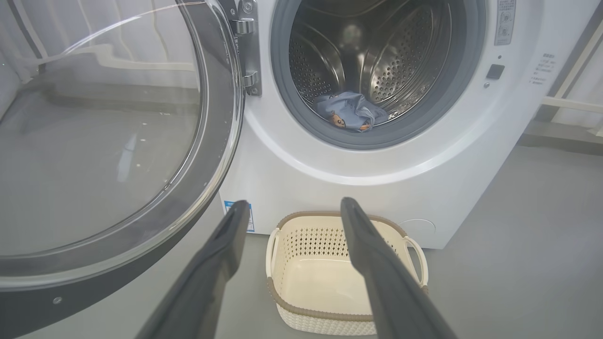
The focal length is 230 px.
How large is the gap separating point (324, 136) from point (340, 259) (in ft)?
1.035

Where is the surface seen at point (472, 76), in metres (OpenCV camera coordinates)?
(0.265, -0.137, 0.355)

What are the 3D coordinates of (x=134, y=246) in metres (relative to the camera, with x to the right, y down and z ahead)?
(-0.140, 0.068, 0.188)

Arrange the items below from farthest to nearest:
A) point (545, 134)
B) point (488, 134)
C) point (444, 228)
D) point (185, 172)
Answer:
point (545, 134) > point (444, 228) > point (488, 134) > point (185, 172)

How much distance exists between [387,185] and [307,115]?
0.215 metres

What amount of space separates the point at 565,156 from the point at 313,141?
4.243ft

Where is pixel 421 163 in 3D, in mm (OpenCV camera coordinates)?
(229, -1, 446)

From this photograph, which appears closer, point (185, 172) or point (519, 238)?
point (185, 172)

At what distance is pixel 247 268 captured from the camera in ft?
1.758

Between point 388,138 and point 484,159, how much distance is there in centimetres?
17.9

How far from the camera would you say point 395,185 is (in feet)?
1.527

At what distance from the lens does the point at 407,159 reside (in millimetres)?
448

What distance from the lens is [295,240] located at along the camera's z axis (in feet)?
1.737

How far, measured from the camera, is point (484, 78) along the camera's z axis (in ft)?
1.157

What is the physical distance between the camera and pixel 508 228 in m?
0.649

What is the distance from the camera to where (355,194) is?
485 mm

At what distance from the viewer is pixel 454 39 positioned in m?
0.345

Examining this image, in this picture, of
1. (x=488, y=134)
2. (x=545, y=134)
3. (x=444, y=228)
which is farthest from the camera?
(x=545, y=134)

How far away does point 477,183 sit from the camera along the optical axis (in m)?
0.450

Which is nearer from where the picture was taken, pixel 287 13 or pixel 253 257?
pixel 287 13

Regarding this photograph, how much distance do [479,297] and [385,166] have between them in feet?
1.185

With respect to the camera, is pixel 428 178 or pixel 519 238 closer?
pixel 428 178

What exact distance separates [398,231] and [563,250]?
0.519 metres
